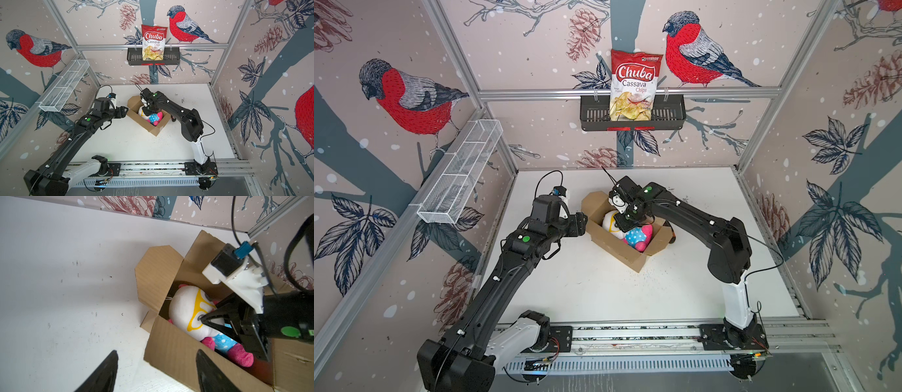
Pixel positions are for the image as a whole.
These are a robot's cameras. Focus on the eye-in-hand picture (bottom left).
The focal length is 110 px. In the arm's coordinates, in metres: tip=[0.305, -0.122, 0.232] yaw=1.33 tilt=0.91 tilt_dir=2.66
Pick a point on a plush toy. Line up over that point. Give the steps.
Plush toy: pixel (185, 304)
Where the gripper would land: (145, 351)
Error right in the picture ≈ 0.096 m
Error up in the picture ≈ 0.077 m
Picture right, in the arm's axes = (cos(yaw), sin(yaw)) = (cos(1.33), sin(1.33)) = (0.238, 0.971)
Picture up, in the arm's axes = (-sin(yaw), cos(yaw)) = (-0.971, 0.238)
Move = error right × picture right + error up × picture up = 0.096 × (0.238, 0.971) + 0.077 × (-0.971, 0.238) = (-0.052, 0.112) m
Target = tip + move = (0.305, -0.122) + (-0.052, 0.112) = (0.253, -0.010) m
Length of the move = √((-0.052)² + 0.112²) = 0.123 m
Lined up already (within 0.02 m)? 0.123 ≥ 0.02, so no
